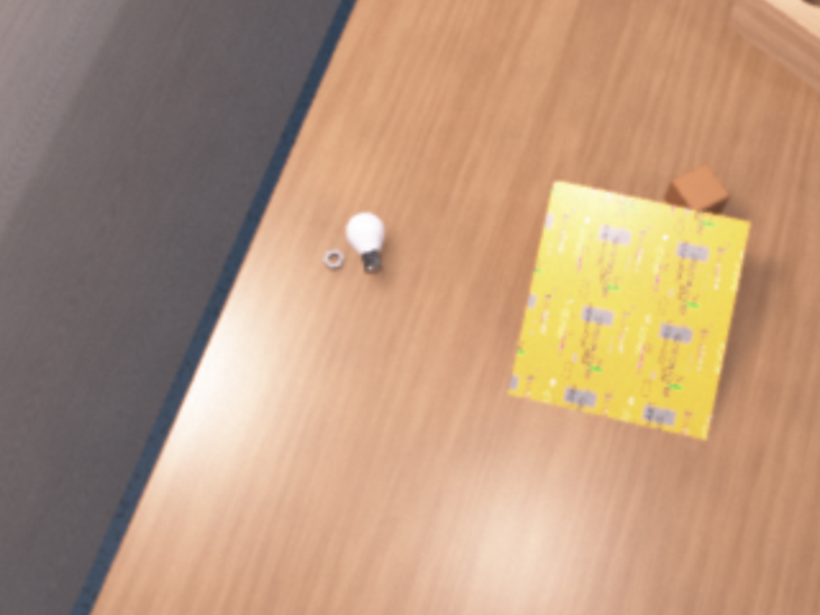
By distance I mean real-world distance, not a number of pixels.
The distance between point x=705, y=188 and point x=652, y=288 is 0.090 m.
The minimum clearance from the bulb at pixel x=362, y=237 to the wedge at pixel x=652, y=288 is 0.106 m.
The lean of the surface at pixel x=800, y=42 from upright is 1°.
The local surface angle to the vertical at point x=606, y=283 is 72°.
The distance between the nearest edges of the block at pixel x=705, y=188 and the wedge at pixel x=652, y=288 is 0.007 m.
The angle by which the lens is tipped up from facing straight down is 22°.
